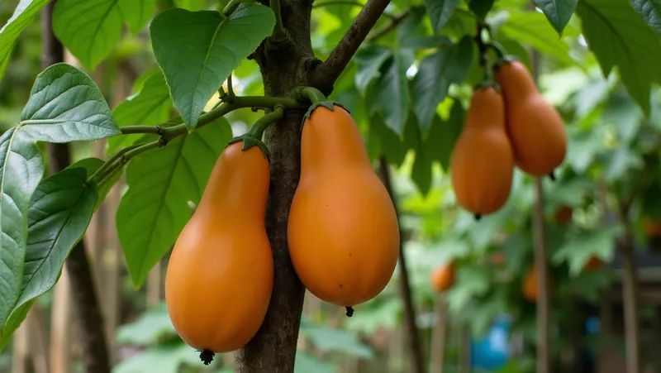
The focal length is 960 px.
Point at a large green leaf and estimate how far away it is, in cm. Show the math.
Location: (164, 194)
Edges: (126, 264), (222, 118)
Apparent size = sqrt((222 - 126)^2 + (264 - 118)^2) = 175 px
Actual size ≈ 17.5 cm
Depth = focal length * actual size / apparent size = 960 * 17.5 / 175 = 96.0 cm
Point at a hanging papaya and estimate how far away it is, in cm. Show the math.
Location: (225, 255)
Edges: (205, 364), (257, 123)
Apparent size = sqrt((257 - 205)^2 + (364 - 123)^2) = 247 px
Actual size ≈ 19.5 cm
Depth = focal length * actual size / apparent size = 960 * 19.5 / 247 = 75.8 cm
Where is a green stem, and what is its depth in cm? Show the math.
Location: (124, 160)
Edges: (97, 180), (159, 140)
Apparent size = sqrt((159 - 97)^2 + (180 - 140)^2) = 74 px
Actual size ≈ 6.4 cm
Depth = focal length * actual size / apparent size = 960 * 6.4 / 74 = 83.0 cm
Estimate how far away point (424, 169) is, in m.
1.27
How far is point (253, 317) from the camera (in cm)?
75.3
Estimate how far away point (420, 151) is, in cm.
124.5
